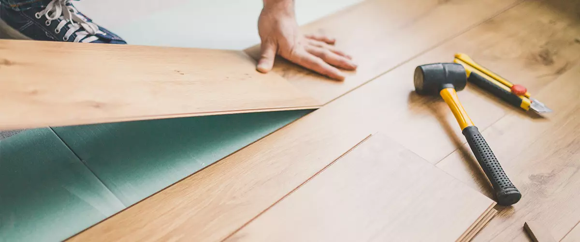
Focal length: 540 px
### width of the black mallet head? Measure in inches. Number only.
1.9

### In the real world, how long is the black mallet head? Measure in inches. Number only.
3.3

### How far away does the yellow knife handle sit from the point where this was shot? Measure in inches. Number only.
36.6

